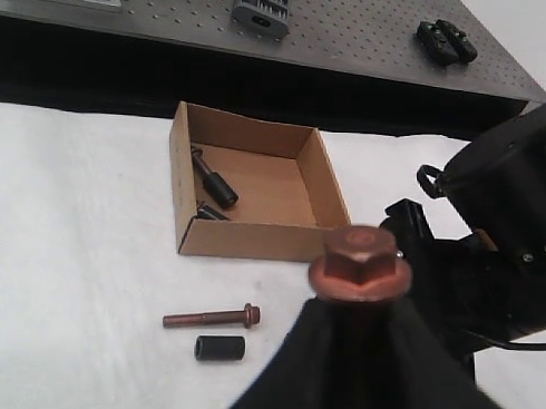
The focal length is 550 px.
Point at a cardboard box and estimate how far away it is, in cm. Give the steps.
Location: (252, 239)
Edges: (172, 178), (338, 188)
Size in the image = √((338 − 172)² + (188 − 178)²) = 166 px
Real size ≈ 15.6 cm
Distance = focal length × real size / size in the image = 550 × 15.6 / 166 = 51.7 cm
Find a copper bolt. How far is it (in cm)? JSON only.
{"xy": [359, 266], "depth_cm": 10.0}
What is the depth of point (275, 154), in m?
0.608
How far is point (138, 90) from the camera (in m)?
0.605
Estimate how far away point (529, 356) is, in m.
0.570
